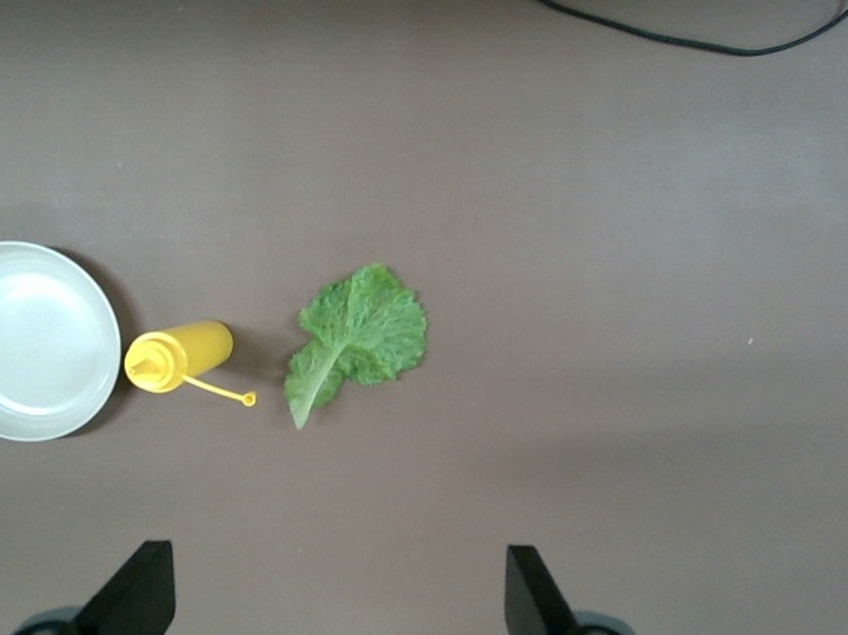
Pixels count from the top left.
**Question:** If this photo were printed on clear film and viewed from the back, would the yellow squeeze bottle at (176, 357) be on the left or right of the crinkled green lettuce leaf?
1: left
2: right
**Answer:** 2

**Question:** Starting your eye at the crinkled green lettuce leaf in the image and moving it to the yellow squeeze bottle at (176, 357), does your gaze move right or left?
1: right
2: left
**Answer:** 2

